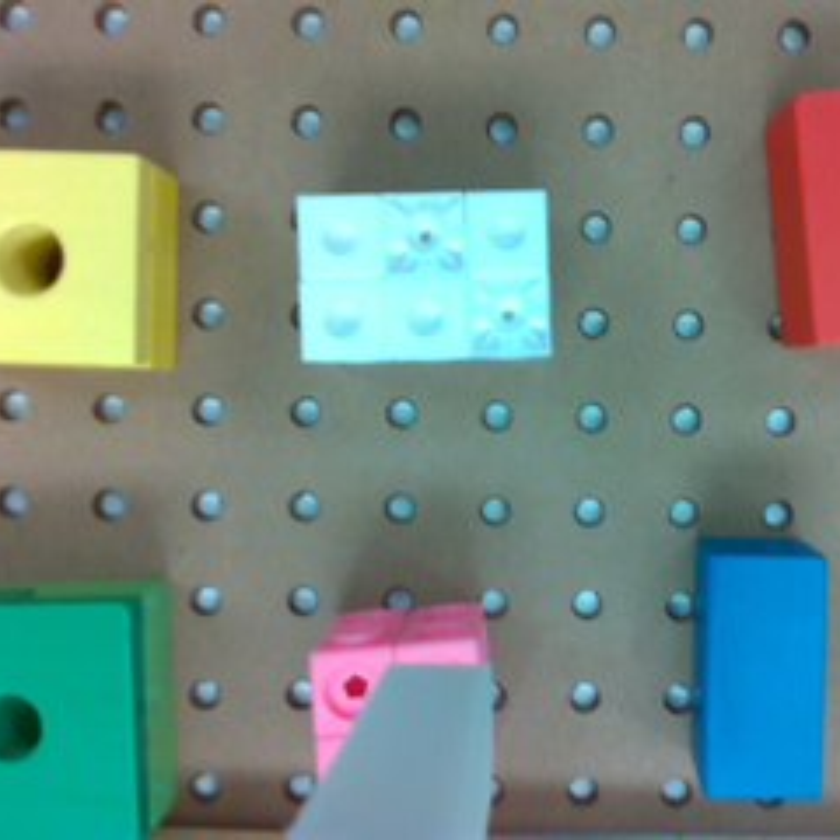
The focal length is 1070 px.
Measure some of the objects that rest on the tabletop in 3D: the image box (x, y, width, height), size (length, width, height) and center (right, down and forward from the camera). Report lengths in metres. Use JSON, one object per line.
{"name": "pink block", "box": [312, 609, 94, 126], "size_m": [0.022, 0.018, 0.039], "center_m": [-0.013, 0.059, 0.265]}
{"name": "pink block", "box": [396, 602, 94, 63], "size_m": [0.021, 0.009, 0.038], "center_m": [0.007, 0.051, 0.263]}

